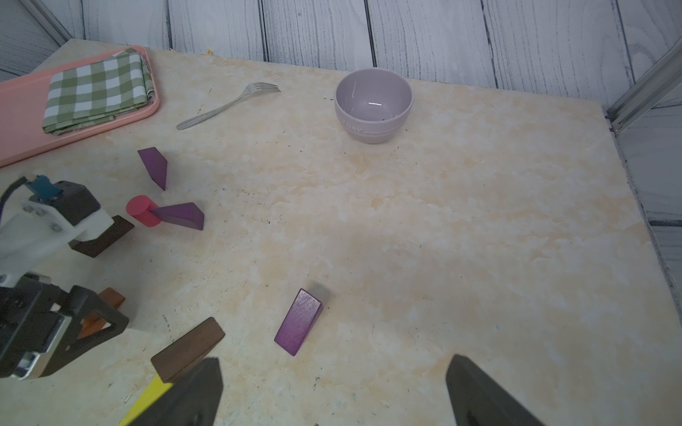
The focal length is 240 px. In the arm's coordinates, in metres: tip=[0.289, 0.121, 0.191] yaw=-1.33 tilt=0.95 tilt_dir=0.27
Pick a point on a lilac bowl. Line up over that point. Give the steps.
Lilac bowl: pixel (373, 93)
Spot straight below the gripper: (343, 363)
Offset right in the picture: about 0.048 m
Offset up in the picture: about 0.352 m
Picture right, in the arm's axes = (cos(yaw), sin(yaw)) = (cos(-1.33), sin(-1.33)) = (0.238, -0.971)
Picture up, in the arm's axes = (-sin(yaw), cos(yaw)) = (0.971, 0.238)
Move = offset right * picture right + offset up * picture up = 0.048 * (0.238, -0.971) + 0.352 * (0.971, 0.238) = (0.353, 0.037) m
Target = tip + move = (0.289, 0.121) + (0.353, 0.037) = (0.642, 0.158) m
Length of the move = sqrt(0.353^2 + 0.037^2) = 0.355 m
Already lined up (within 0.02 m)? 0.355 >= 0.02, so no
